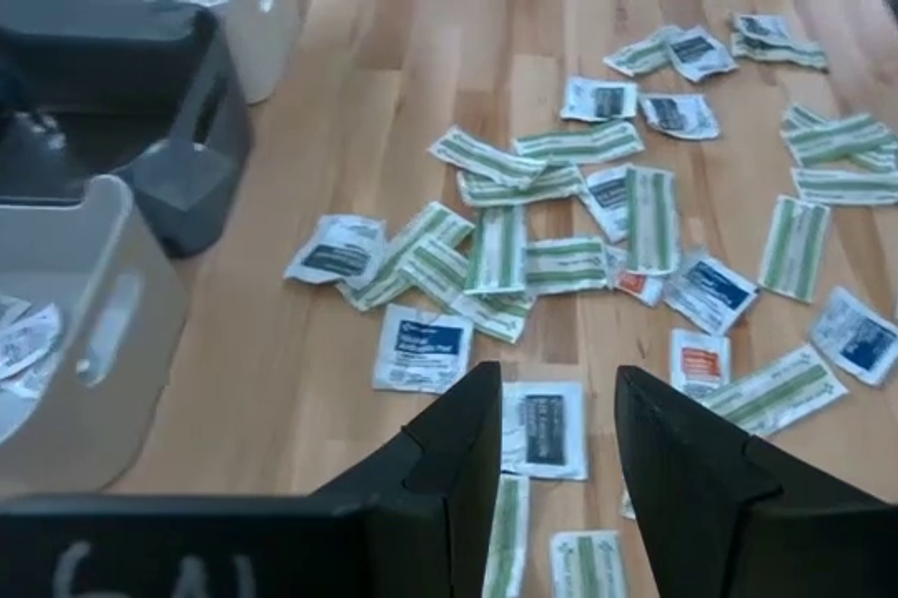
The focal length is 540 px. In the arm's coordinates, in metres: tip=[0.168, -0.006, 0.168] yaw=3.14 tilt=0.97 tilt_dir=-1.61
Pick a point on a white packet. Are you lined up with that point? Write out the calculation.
White packet: pixel (857, 338)
Going straight down, the gripper lands at: (525, 557)
Offset right in the image ≈ 0.199 m
Offset up in the image ≈ 0.120 m
Image right, in the arm's axes = (cos(yaw), sin(yaw)) = (cos(3.14), sin(3.14)) = (-1.000, 0.002)
Image up, in the arm's axes = (-sin(yaw), cos(yaw)) = (-0.002, -1.000)
Move = offset right × image right + offset up × image up = 0.199 × (-1.000, 0.002) + 0.120 × (-0.002, -1.000) = (-0.199, -0.120) m
New position = tip + move = (0.168, -0.006) + (-0.199, -0.120) = (-0.031, -0.126) m
Length of the move = √((-0.199)² + (-0.120)²) = 0.232 m
Lined up (within 0.02 m)? 0.232 ≥ 0.02, so no
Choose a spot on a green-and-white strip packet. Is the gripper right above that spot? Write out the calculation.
Green-and-white strip packet: pixel (509, 168)
Going straight down, the gripper lands at: (525, 557)
Offset right in the image ≈ -0.010 m
Offset up in the image ≈ 0.242 m
Image right, in the arm's axes = (cos(yaw), sin(yaw)) = (cos(3.14), sin(3.14)) = (-1.000, 0.002)
Image up, in the arm's axes = (-sin(yaw), cos(yaw)) = (-0.002, -1.000)
Move = offset right × image right + offset up × image up = -0.010 × (-1.000, 0.002) + 0.242 × (-0.002, -1.000) = (0.010, -0.242) m
New position = tip + move = (0.168, -0.006) + (0.010, -0.242) = (0.178, -0.248) m
Length of the move = √(0.010² + (-0.242)²) = 0.242 m
Lined up (within 0.02 m)? 0.242 ≥ 0.02, so no
